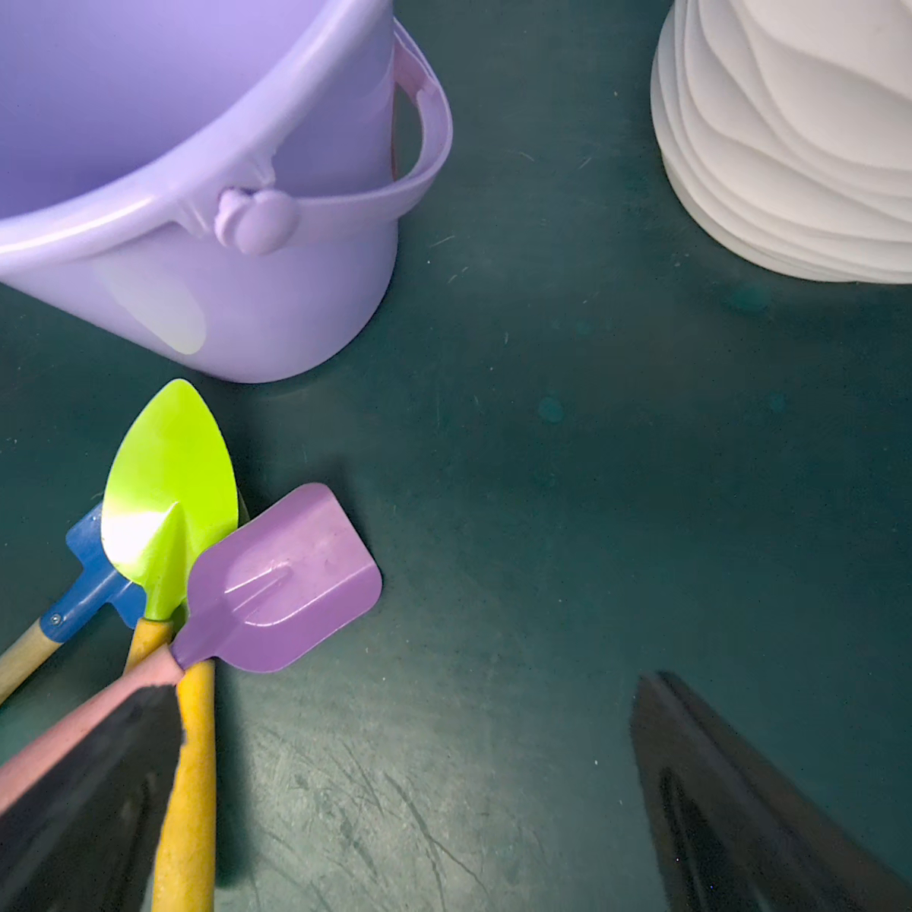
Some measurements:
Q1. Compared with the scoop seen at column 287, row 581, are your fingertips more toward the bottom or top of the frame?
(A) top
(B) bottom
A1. B

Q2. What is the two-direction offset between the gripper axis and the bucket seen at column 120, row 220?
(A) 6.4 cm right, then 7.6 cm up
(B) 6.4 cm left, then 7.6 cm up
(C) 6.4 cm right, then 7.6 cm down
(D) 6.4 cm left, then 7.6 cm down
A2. B

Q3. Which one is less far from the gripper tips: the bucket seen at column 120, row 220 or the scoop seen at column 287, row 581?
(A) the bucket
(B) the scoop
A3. A

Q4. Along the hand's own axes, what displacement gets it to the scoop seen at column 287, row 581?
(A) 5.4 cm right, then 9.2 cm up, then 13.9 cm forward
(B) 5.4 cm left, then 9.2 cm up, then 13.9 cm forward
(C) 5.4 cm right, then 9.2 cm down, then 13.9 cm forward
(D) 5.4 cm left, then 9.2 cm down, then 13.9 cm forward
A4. D

